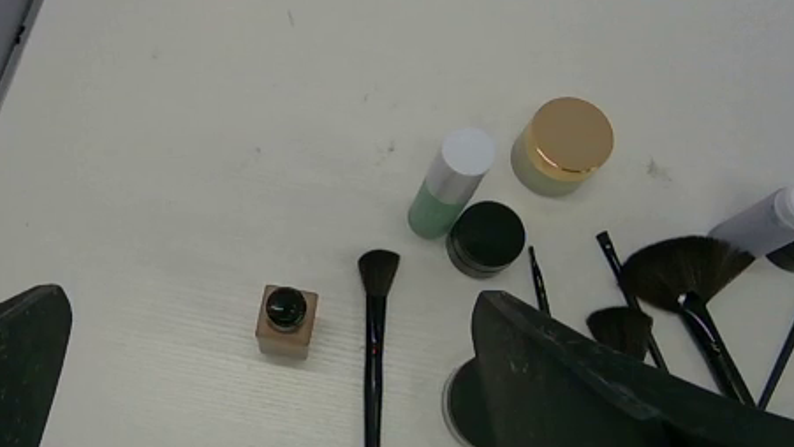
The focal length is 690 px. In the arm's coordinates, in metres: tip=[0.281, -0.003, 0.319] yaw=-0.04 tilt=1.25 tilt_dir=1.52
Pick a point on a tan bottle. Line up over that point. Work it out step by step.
Tan bottle: pixel (287, 321)
Going straight down, the gripper lands at: (276, 422)
Error right in the image ≈ 0.005 m
Error up in the image ≈ 0.044 m
Image right, in the arm's axes = (cos(yaw), sin(yaw)) = (cos(-0.04), sin(-0.04)) = (0.999, -0.040)
Image up, in the arm's axes = (-sin(yaw), cos(yaw)) = (0.040, 0.999)
Move = error right × image right + error up × image up = 0.005 × (0.999, -0.040) + 0.044 × (0.040, 0.999) = (0.007, 0.044) m
New position = tip + move = (0.281, -0.003) + (0.007, 0.044) = (0.288, 0.041) m
Distance to move = √(0.007² + 0.044²) = 0.045 m
Lined up before the move (within 0.02 m)? 0.045 ≥ 0.02, so no
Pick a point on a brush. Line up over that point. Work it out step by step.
Brush: pixel (372, 391)
Going straight down, the gripper lands at: (276, 422)
Error right in the image ≈ 0.060 m
Error up in the image ≈ 0.018 m
Image right, in the arm's axes = (cos(yaw), sin(yaw)) = (cos(-0.04), sin(-0.04)) = (0.999, -0.040)
Image up, in the arm's axes = (-sin(yaw), cos(yaw)) = (0.040, 0.999)
Move = error right × image right + error up × image up = 0.060 × (0.999, -0.040) + 0.018 × (0.040, 0.999) = (0.061, 0.016) m
New position = tip + move = (0.281, -0.003) + (0.061, 0.016) = (0.342, 0.013) m
Distance to move = √(0.061² + 0.016²) = 0.063 m
Lined up before the move (within 0.02 m)? 0.063 ≥ 0.02, so no
